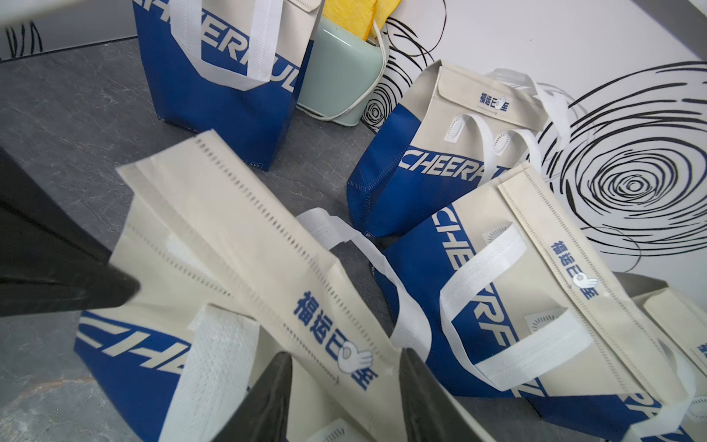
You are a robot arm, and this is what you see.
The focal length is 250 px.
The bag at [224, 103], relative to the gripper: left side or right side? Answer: left
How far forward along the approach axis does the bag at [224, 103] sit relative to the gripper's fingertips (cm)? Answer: about 29.8 centimeters
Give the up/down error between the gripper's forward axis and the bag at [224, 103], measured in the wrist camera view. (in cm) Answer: 7.0 centimeters up
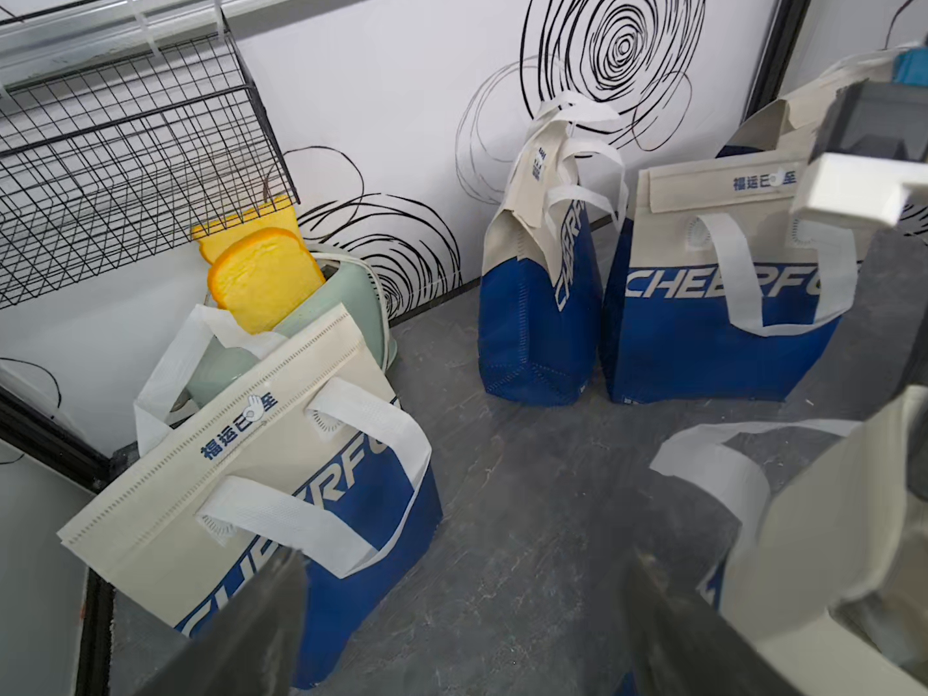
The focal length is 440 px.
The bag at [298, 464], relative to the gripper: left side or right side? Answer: left
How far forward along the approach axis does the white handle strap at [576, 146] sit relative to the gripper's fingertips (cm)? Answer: about 40.8 centimeters
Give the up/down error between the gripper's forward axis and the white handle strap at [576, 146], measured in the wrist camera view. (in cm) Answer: 3.3 centimeters up
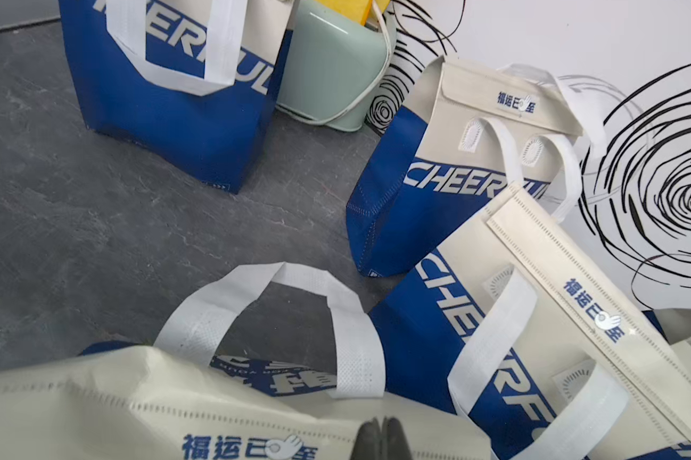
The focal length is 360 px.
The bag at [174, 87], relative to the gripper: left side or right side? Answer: left
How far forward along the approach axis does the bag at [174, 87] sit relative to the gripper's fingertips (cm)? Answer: about 26.1 centimeters
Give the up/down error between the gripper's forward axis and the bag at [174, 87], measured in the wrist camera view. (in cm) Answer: 5.6 centimeters up
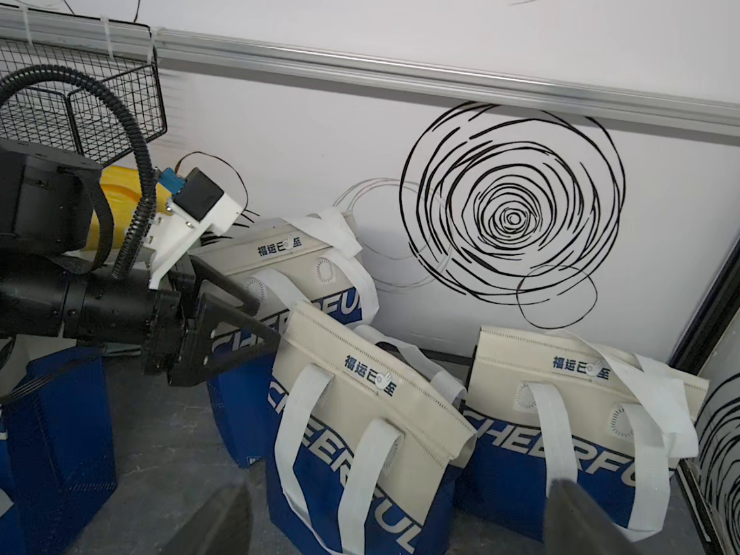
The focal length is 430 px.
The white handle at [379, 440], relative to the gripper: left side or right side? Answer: left
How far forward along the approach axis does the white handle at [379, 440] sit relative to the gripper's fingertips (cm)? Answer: about 17.1 centimeters
